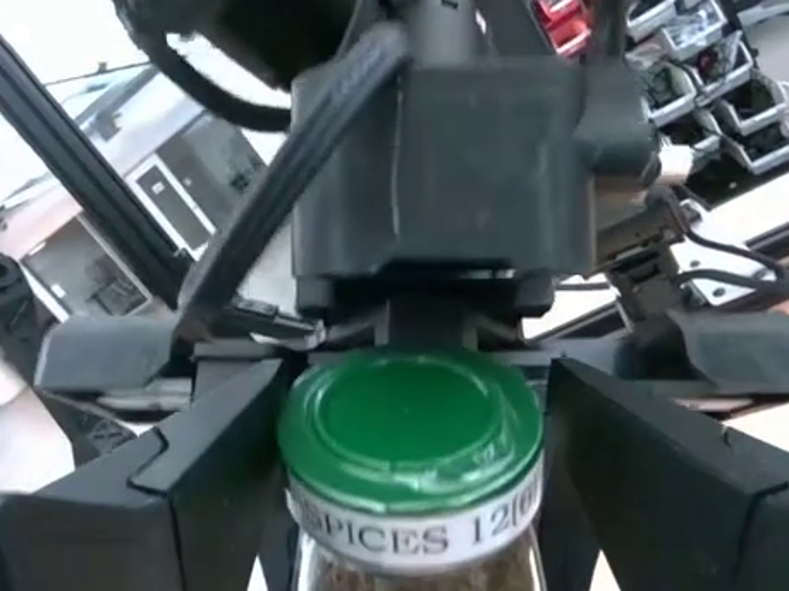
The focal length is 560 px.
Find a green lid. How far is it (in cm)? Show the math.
Location: (411, 426)
Opposite edges: (279, 432), (542, 432)
Span in pixels = 542 − 279 = 263 px
True span ≈ 4.3 cm
Depth = focal length × true span ÷ span in pixels = 560 × 4.3 ÷ 263 = 9.2 cm
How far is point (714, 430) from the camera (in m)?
0.072
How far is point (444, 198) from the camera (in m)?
0.083
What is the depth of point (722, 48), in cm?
172.7
